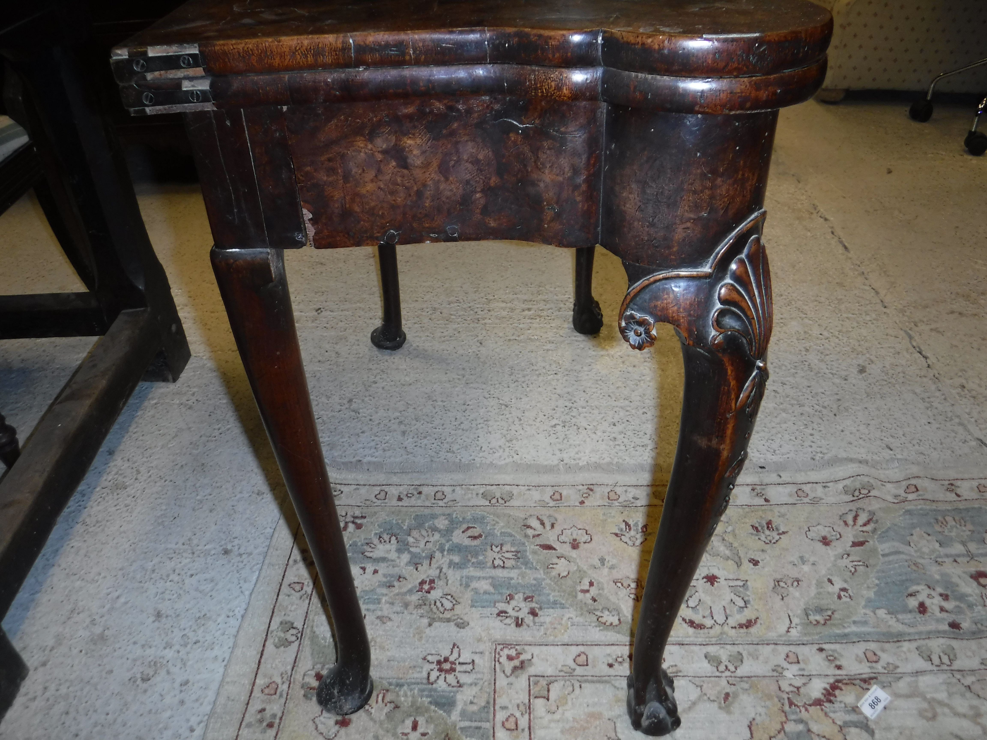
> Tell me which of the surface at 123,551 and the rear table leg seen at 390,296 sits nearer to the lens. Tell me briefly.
the surface at 123,551
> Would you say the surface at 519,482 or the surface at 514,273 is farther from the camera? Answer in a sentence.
It would be the surface at 514,273.
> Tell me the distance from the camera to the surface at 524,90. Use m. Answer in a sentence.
I'd say 0.93 m.
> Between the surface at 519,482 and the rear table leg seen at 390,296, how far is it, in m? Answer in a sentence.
That's roughly 0.46 m.
